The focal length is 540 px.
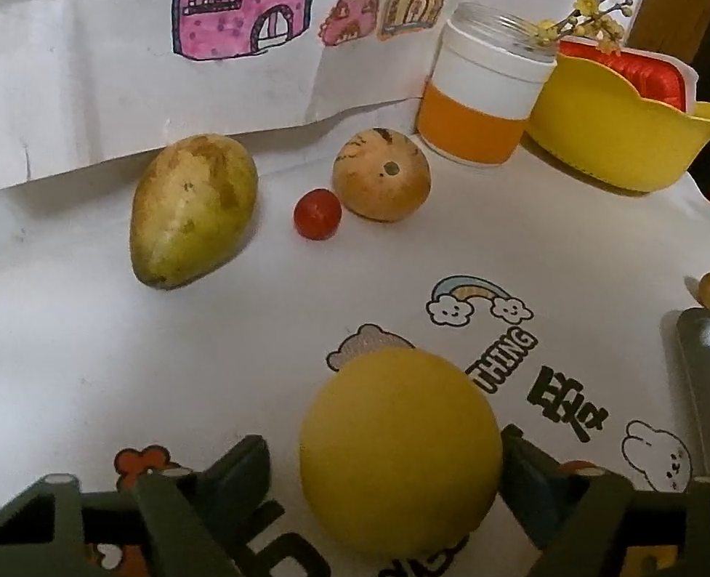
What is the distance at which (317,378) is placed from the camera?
0.658ft

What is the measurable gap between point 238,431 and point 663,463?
18.0 centimetres

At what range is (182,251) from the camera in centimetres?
20.2

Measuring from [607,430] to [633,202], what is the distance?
0.287 m

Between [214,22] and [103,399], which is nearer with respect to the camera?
[103,399]

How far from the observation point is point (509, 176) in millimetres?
391

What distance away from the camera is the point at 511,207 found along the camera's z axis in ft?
1.155

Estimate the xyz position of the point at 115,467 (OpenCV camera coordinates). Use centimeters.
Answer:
(-7.6, 5.5, 15.1)

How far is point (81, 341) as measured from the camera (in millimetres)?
184

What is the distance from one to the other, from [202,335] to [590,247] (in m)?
0.258

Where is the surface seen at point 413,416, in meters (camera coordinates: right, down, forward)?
(0.014, 0.030, 0.123)

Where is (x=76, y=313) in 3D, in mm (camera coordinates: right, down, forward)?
(-111, 9, 194)

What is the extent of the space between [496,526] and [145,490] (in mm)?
124

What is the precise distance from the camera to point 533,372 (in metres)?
0.229

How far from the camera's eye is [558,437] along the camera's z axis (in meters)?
0.202

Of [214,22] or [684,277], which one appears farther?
[684,277]

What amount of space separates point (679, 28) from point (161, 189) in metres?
0.549

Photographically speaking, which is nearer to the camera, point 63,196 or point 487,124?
point 63,196

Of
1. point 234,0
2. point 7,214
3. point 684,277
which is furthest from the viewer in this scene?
point 684,277

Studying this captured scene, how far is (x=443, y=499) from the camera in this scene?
11.7 cm

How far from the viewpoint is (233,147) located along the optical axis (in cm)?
22.0

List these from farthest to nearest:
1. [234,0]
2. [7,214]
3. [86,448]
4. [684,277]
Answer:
[684,277], [234,0], [7,214], [86,448]

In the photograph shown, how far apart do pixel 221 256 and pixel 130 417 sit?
0.081 meters
